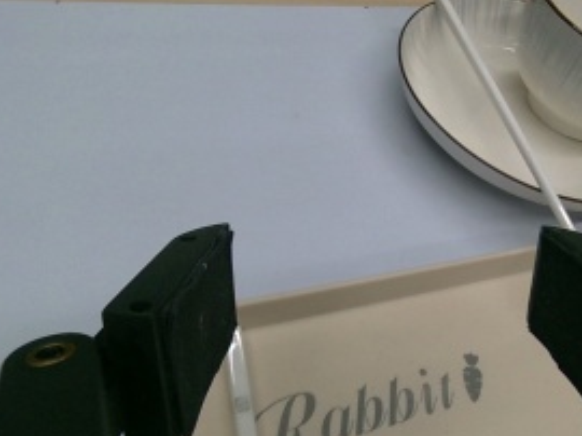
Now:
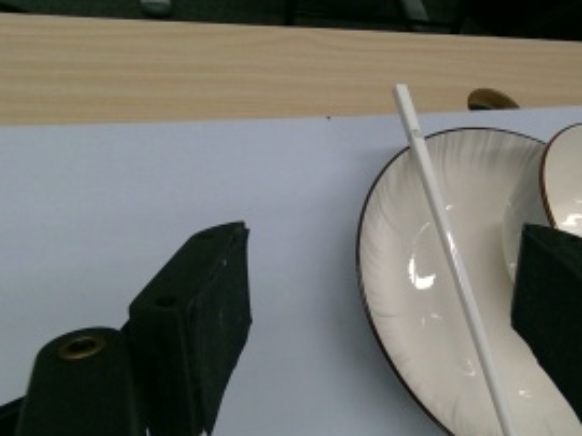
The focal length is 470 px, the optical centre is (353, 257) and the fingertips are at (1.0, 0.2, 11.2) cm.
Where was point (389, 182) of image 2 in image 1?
[418, 27]
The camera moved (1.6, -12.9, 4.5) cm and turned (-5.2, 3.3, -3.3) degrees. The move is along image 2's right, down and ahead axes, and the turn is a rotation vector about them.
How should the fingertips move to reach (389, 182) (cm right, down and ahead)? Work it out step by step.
In image 1: (418, 27)
Lens distortion: small
With the camera's turn undone = (418, 27) rotated by (5.2, -3.3, 3.3) degrees = (408, -23)
Parallax in y = -23 − 182 = -205 px
Pixels from centre = -23 − 257 = -280 px
Depth = (focal length × move down − pixels from centre × move ahead) / parallax = (470 × (-12.9) − (-280) × 4.5) / (-205) = (-6063 − (-1260)) / (-205) = -4803 / (-205) = 23.4 cm
Right of the camera = (x − centre x) × depth / focal length = (389 − 353) × 23.4 / 470 = 1.8 cm
Down from the camera = (y − centre y) × depth / focal length = (182 − 257) × 23.4 / 470 = -3.7 cm
Offset = (right, down, depth) − fingertips = (1.8, -3.7, 23.4) − (1.0, 0.2, 11.2) = (0.8, -3.9, 12.2) cm
Between the fingers? no
